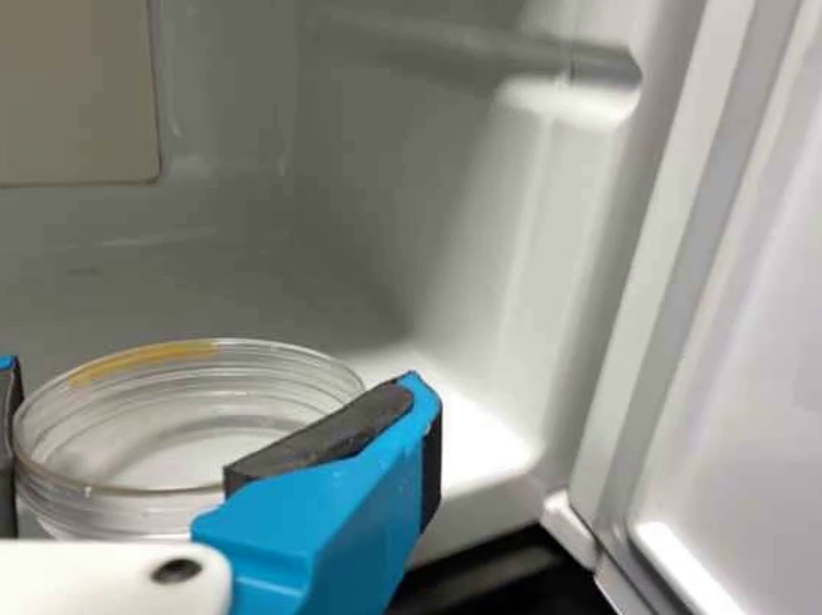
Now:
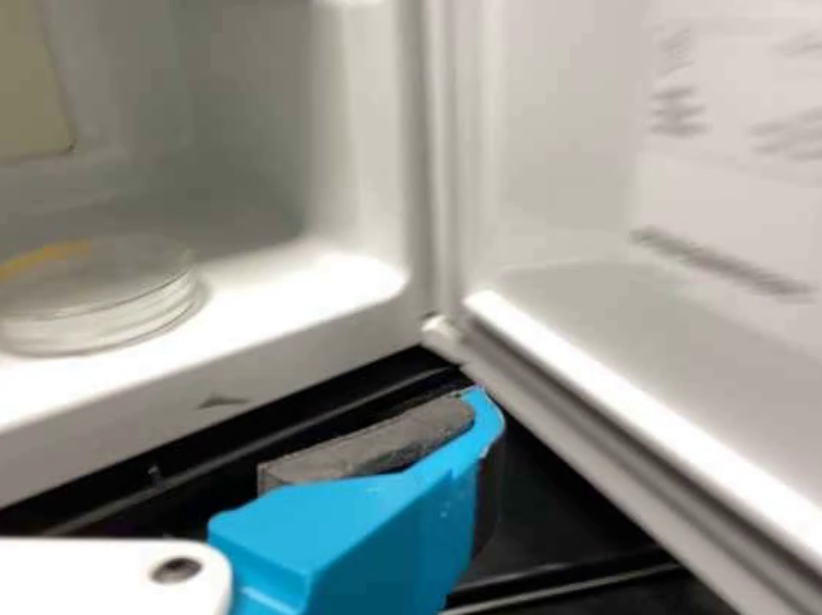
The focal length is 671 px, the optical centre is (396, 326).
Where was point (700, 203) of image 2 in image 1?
out of view
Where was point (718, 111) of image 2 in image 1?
out of view
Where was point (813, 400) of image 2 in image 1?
out of view
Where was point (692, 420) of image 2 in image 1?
out of view
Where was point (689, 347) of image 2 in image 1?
out of view
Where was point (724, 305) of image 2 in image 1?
out of view
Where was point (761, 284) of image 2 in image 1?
out of view
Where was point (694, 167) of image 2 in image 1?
out of view
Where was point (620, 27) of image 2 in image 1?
out of view
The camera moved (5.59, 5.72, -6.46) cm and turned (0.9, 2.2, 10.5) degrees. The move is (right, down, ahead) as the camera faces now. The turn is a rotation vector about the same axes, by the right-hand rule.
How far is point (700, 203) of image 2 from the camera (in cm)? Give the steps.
In image 1: out of view, so can't triangulate
Estimated depth ≈ 16.3 cm
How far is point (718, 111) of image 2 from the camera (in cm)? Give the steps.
In image 1: out of view, so can't triangulate
Estimated depth ≈ 15.3 cm
